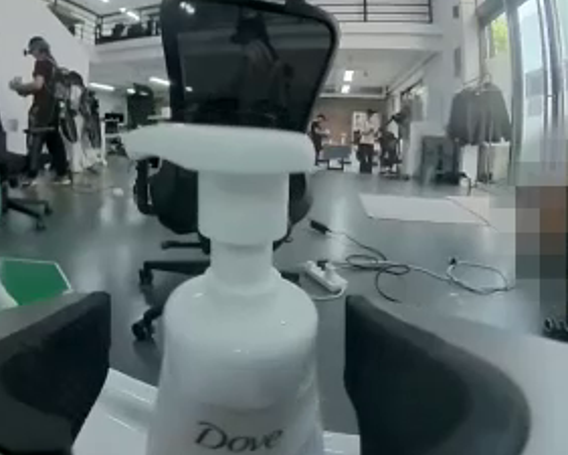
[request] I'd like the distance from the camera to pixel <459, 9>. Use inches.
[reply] 162.6 in
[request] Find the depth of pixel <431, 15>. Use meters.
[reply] 5.116 m
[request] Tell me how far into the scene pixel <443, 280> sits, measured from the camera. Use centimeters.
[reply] 162.8 cm
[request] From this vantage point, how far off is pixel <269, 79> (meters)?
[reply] 0.790 m
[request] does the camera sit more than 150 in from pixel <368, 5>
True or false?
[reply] true
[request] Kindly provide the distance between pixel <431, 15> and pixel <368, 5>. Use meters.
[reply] 1.317 m
